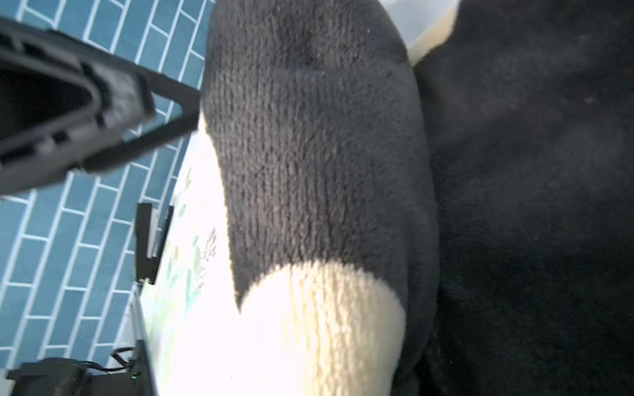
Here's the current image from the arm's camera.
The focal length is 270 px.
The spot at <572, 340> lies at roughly 6.5 centimeters from the camera.
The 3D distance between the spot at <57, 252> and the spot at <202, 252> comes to 43.1 centimeters.
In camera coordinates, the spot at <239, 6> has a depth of 9.3 centimeters.
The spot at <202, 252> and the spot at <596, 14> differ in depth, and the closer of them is the spot at <596, 14>.
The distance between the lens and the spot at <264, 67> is 8.5 centimeters.
